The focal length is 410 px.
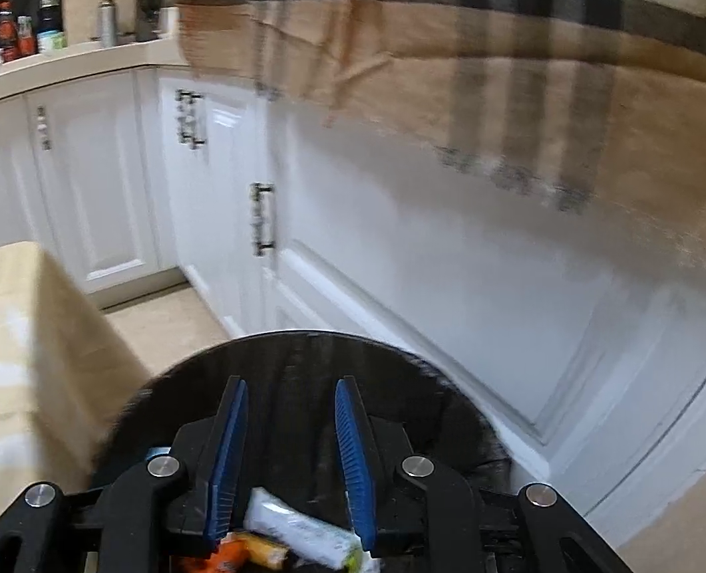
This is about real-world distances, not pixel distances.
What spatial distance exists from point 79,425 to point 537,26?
37.7 cm

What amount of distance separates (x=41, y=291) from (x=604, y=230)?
40.9cm

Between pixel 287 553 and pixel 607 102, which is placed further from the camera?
pixel 287 553

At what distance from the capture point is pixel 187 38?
39.3 centimetres

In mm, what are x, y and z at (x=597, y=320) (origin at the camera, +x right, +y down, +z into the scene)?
(178, 24, 257)

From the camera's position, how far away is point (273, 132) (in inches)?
20.49

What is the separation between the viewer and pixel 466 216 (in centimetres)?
32.8

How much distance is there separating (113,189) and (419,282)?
37.15 inches

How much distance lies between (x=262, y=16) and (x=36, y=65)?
0.73m

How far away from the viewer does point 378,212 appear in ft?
1.35

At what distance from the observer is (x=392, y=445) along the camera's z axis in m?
0.09

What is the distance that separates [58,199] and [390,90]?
996 millimetres

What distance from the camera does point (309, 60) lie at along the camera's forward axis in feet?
1.04

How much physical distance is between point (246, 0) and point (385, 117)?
27.8 centimetres

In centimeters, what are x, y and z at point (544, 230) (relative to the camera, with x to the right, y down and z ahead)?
(14.1, -4.0, 27.4)

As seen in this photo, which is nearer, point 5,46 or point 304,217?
point 304,217

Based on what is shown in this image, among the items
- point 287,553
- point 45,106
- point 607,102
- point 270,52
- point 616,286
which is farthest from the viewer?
point 45,106

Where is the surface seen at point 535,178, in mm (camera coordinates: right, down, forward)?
(111, -64, 224)

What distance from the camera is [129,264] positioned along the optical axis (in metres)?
1.11

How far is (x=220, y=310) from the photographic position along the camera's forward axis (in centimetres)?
97.1

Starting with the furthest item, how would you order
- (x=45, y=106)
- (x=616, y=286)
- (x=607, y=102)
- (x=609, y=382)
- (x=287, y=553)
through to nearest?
(x=45, y=106) → (x=287, y=553) → (x=609, y=382) → (x=616, y=286) → (x=607, y=102)

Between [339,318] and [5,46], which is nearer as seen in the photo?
[339,318]

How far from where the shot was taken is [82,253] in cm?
98.6
